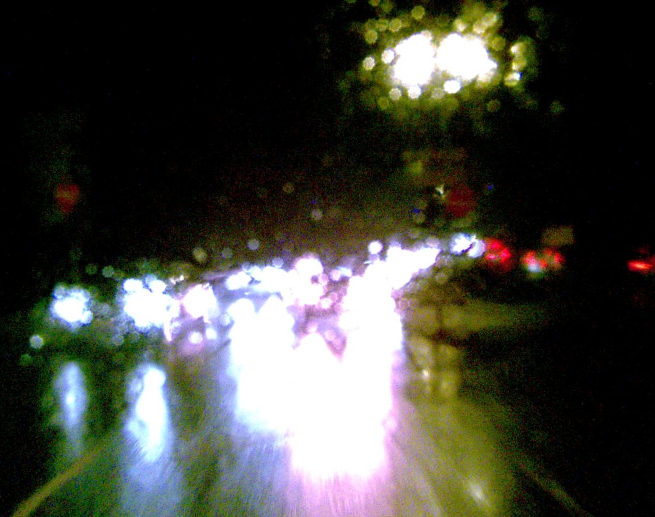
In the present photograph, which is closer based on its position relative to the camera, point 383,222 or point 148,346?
point 148,346

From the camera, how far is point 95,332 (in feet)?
28.8

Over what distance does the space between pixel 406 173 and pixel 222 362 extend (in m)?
7.27

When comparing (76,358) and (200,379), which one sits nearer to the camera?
(200,379)

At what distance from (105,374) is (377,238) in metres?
7.48

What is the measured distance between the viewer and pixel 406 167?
1341 cm

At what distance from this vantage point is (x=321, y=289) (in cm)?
1377

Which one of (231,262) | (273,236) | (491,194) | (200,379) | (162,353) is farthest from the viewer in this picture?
(273,236)

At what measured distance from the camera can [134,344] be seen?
352 inches

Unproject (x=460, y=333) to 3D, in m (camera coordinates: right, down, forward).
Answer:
(2.61, 1.49, 10.74)

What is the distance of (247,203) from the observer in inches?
2162

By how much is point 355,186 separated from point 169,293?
5738mm

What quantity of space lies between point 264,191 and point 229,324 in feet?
148

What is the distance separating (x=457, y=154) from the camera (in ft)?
43.8

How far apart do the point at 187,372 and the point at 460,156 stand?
8.82 meters

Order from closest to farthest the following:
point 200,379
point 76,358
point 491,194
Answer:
point 200,379
point 76,358
point 491,194

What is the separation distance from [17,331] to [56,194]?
3.70 metres

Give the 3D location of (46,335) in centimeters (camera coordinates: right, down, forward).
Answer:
(-607, 166, 1096)

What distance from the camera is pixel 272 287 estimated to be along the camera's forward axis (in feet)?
67.8

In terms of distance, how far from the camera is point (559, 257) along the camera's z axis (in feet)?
110

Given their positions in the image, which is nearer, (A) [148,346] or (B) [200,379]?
(B) [200,379]

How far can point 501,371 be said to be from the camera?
9653 millimetres

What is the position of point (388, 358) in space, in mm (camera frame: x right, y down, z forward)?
(991, 1667, 8885)
